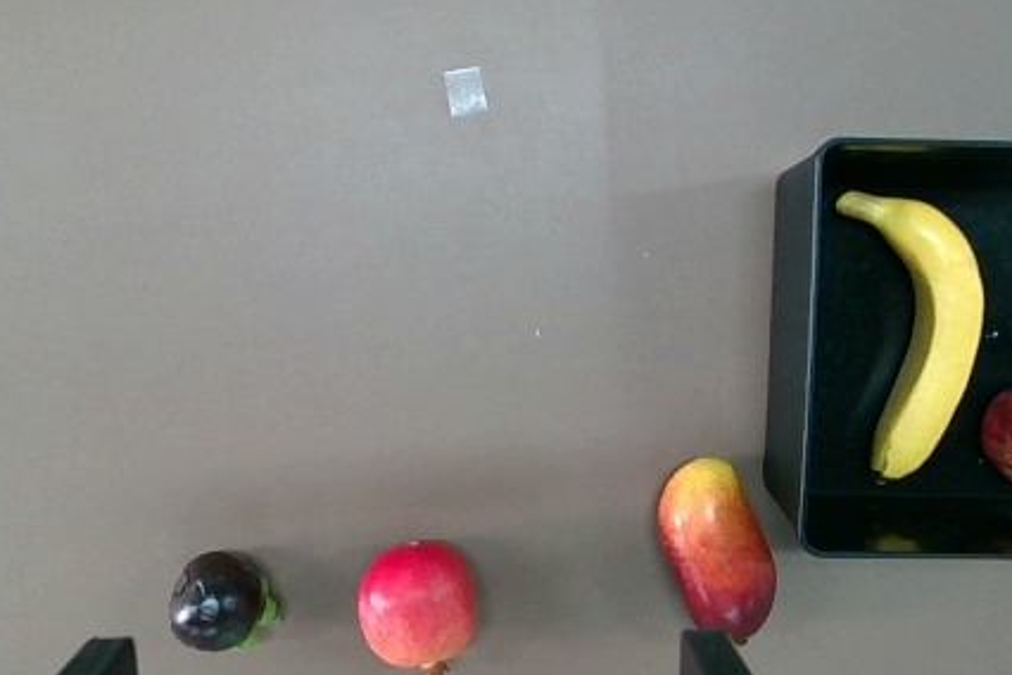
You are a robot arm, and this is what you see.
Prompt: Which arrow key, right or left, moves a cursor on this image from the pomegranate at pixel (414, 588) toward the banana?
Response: right

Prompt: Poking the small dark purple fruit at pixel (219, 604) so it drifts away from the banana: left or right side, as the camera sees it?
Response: right

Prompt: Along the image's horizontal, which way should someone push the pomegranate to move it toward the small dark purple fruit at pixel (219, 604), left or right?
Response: left

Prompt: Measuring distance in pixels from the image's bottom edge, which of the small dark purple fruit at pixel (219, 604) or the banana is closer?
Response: the small dark purple fruit

